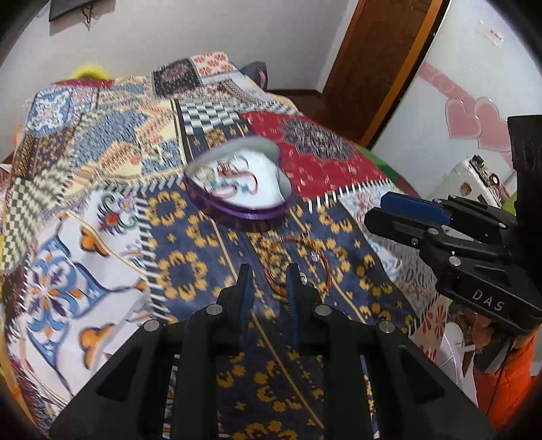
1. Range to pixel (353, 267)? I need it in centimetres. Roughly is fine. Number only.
17
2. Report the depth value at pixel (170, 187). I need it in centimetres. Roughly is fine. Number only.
20
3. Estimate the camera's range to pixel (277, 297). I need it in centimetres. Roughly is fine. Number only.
15
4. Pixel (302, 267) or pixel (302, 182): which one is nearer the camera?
pixel (302, 267)
